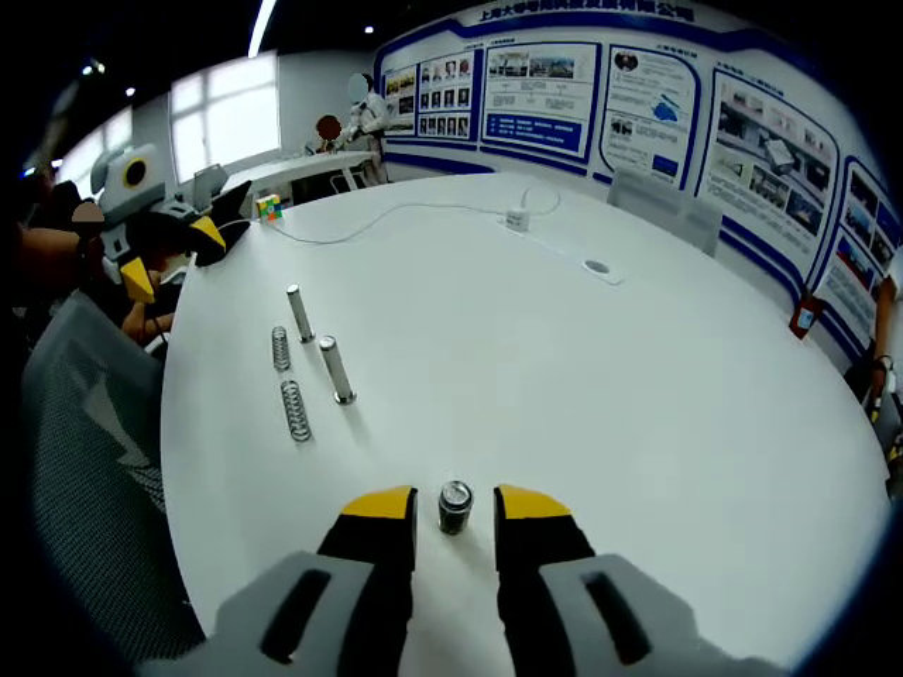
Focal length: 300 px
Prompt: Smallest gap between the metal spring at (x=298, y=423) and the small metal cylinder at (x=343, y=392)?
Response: 25 mm

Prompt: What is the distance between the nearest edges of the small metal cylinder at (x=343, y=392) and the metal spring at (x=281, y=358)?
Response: 65 mm

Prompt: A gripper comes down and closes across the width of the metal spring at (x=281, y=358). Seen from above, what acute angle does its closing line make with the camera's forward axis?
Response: 68 deg

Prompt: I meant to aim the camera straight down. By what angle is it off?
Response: 49 deg

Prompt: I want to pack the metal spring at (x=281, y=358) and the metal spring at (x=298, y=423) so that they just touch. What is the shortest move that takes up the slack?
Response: 32 mm

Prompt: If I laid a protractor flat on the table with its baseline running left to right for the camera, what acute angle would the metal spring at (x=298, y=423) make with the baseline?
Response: 60 deg

